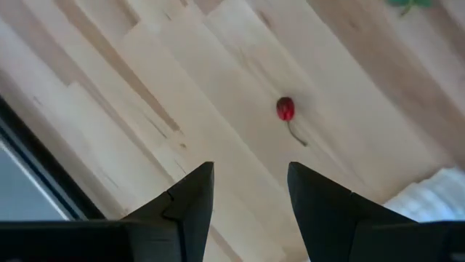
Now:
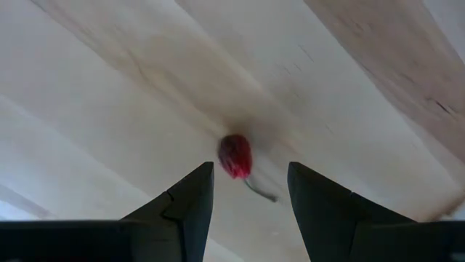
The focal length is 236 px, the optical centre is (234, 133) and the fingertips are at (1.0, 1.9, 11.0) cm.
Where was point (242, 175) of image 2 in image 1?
[288, 118]
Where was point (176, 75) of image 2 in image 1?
[260, 62]
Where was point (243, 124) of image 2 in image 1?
[292, 93]
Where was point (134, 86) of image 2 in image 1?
[238, 66]
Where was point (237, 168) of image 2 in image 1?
[286, 112]
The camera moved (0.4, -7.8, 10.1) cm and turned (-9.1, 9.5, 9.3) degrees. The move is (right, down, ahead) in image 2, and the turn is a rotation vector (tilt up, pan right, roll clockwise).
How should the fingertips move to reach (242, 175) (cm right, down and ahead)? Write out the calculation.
Same point in image 1: (288, 118)
Lens distortion: small
With the camera's turn undone = (288, 118) rotated by (9.1, -9.5, -9.3) degrees = (243, 75)
Parallax in y = 75 - 175 = -100 px
Pixels from centre = 75 - 133 = -58 px
Depth = (focal length · move down - pixels from centre · move ahead) / parallax = (236 · (-7.8) - (-58) · 10.1) / (-100) = (-1840.8 - (-585.8)) / (-100) = -1255 / (-100) = 12.6 cm
Right of the camera = (x - centre x) · depth / focal length = (242 - 234) · 12.6 / 236 = 0.4 cm
Down from the camera = (y - centre y) · depth / focal length = (175 - 133) · 12.6 / 236 = 2.2 cm
Offset = (right, down, depth) - fingertips = (0.4, 2.2, 12.6) - (1.0, 1.9, 11.0) = (-0.6, 0.3, 1.6) cm
Between the fingers? maybe
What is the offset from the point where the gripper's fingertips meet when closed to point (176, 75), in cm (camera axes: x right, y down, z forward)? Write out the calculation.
Same point in image 1: (260, 62)
Lens distortion: small
With the camera's turn undone = (260, 62) rotated by (9.1, -9.5, -9.3) degrees = (205, 19)
Parallax in y = 19 - 75 = -56 px
Pixels from centre = 19 - 133 = -114 px
Depth = (focal length · move down - pixels from centre · move ahead) / parallax = (236 · (-7.8) - (-114) · 10.1) / (-56) = (-1840.8 - (-1151.4)) / (-56) = -689.4 / (-56) = 12.3 cm
Right of the camera = (x - centre x) · depth / focal length = (176 - 234) · 12.3 / 236 = -3.0 cm
Down from the camera = (y - centre y) · depth / focal length = (75 - 133) · 12.3 / 236 = -3.0 cm
Offset = (right, down, depth) - fingertips = (-3.0, -3.0, 12.3) - (1.0, 1.9, 11.0) = (-4.0, -4.9, 1.3) cm
Between the fingers? no
